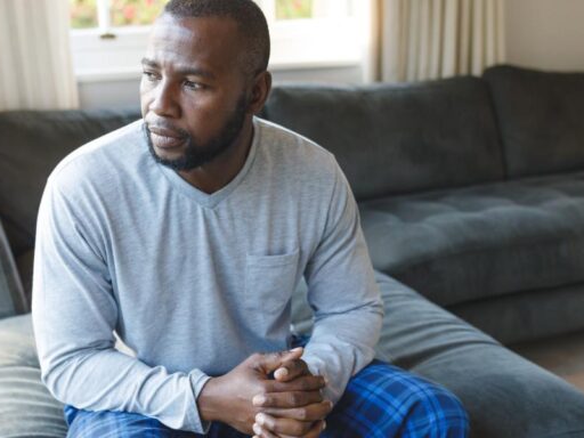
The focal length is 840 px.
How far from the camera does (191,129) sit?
1236 mm

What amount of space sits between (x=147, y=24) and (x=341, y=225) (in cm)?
190

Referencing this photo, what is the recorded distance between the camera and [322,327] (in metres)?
1.41

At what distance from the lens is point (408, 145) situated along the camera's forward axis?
2.87m

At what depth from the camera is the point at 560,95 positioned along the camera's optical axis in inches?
126

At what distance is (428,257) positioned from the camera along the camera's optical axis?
91.1 inches

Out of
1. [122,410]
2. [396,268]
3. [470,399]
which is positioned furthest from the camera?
[396,268]

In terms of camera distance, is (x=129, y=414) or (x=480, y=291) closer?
(x=129, y=414)

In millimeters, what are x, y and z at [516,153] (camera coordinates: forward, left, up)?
(3091, -820, 240)

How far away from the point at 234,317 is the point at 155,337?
0.43 ft

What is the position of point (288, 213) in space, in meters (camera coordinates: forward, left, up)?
(1.36, 0.01, 0.01)

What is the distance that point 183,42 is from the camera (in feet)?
3.94

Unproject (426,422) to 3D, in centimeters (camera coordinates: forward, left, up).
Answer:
(125, -20, -30)

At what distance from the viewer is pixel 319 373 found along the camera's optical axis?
4.21ft

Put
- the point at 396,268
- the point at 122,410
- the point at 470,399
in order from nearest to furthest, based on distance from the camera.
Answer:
the point at 122,410 < the point at 470,399 < the point at 396,268

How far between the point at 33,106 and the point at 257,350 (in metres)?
1.54

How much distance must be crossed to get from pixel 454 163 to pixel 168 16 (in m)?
1.90

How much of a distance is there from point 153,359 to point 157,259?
165 mm

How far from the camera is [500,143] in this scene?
10.2 ft

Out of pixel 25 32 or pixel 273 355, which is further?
pixel 25 32

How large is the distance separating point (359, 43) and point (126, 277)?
2166mm

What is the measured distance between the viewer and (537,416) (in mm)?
1424

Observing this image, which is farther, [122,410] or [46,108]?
[46,108]
